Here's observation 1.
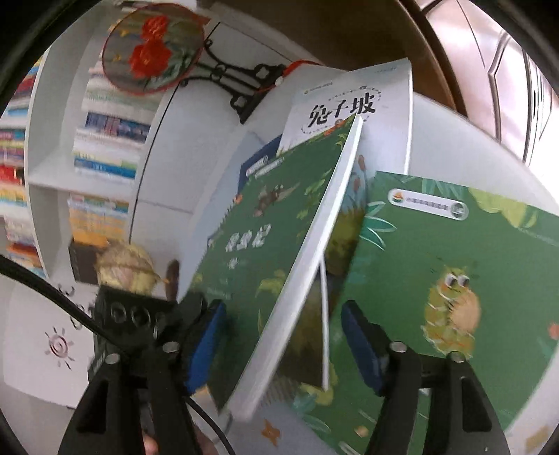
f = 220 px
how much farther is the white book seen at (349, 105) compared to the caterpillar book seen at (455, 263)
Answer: By about 81 millimetres.
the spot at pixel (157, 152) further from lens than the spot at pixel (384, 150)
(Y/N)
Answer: Y.
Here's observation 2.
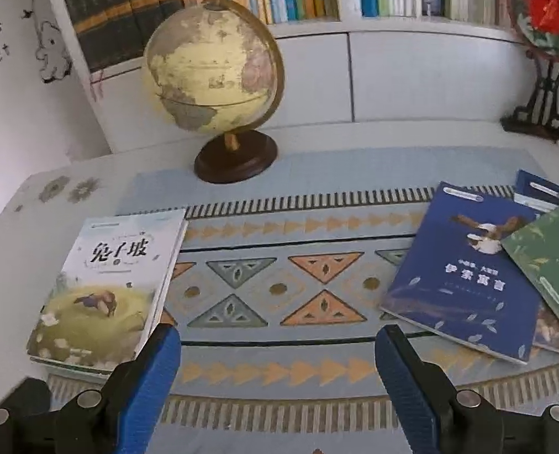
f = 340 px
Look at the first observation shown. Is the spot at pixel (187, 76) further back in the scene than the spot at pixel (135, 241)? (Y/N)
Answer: N.
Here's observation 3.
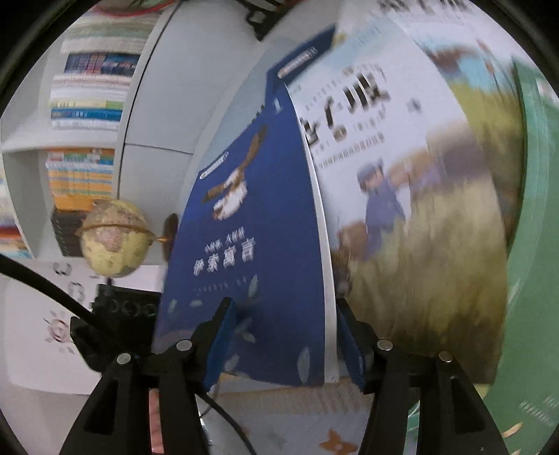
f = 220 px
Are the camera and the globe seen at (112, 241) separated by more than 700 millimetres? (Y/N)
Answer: N.
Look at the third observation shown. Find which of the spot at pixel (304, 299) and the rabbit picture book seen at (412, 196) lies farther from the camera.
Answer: That's the spot at pixel (304, 299).
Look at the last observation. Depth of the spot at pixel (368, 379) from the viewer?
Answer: 62 millimetres, roughly.
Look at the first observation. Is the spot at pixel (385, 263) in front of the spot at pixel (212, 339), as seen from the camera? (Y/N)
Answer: N.
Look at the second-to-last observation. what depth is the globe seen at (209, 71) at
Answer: Approximately 362 millimetres.
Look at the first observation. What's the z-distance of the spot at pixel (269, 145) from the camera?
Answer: Maybe 284 millimetres.
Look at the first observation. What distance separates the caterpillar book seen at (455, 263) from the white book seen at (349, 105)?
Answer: It's about 178 millimetres.
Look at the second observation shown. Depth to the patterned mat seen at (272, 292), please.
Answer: 359 millimetres.
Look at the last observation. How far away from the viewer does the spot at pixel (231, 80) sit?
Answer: About 307 millimetres from the camera.
